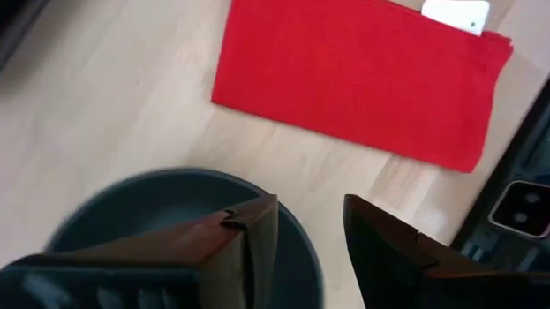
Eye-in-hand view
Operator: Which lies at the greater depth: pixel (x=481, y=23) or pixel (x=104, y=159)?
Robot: pixel (x=481, y=23)
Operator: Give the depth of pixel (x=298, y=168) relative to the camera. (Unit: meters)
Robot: about 0.23 m
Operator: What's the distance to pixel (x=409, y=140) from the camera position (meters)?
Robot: about 0.24 m
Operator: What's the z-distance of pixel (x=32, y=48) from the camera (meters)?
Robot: about 0.20 m
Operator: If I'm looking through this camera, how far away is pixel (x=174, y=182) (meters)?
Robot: about 0.19 m
